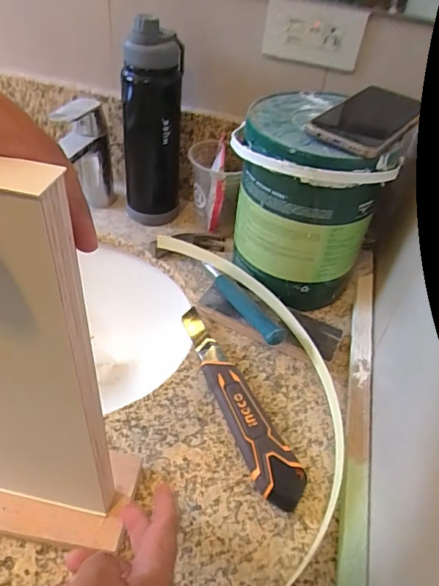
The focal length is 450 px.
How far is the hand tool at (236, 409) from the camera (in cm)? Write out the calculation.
Opposite edges: (181, 319), (300, 500)
Actual size parallel to the image plane ≈ 22.9 cm
Apparent size = √((300 − 181)² + (500 − 319)²) = 217 px
Distance = focal length × actual size / apparent size = 450 × 22.9 / 217 = 47.5 cm
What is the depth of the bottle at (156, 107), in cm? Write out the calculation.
Opposite edges: (153, 15), (147, 225)
Actual size parallel to the image plane ≈ 29.1 cm
Apparent size = √((153 − 147)² + (225 − 15)²) = 210 px
Distance = focal length × actual size / apparent size = 450 × 29.1 / 210 = 62.4 cm
